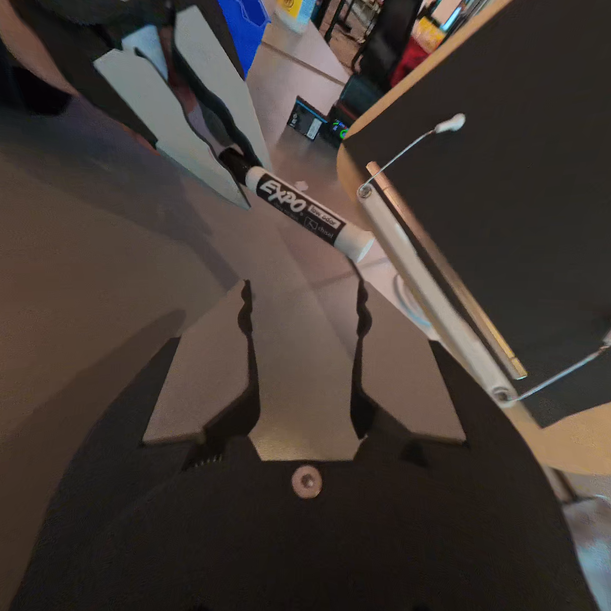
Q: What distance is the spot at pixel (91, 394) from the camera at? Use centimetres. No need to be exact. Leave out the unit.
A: 15
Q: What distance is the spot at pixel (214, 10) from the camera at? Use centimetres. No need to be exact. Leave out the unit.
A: 15
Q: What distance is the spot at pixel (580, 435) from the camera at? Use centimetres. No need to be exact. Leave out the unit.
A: 18
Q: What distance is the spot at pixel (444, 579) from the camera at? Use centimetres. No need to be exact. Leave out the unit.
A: 4
